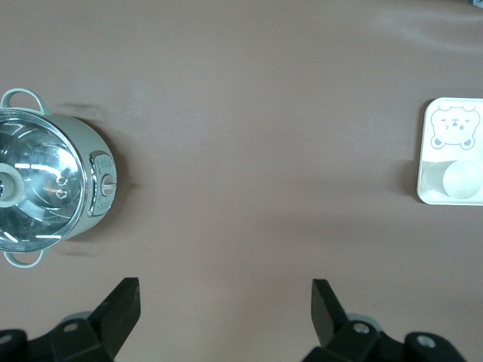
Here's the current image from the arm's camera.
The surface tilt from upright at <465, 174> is 72 deg.
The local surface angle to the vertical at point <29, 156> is 60 deg.
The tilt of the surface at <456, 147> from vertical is 89 deg.
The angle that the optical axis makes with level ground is 84 deg.
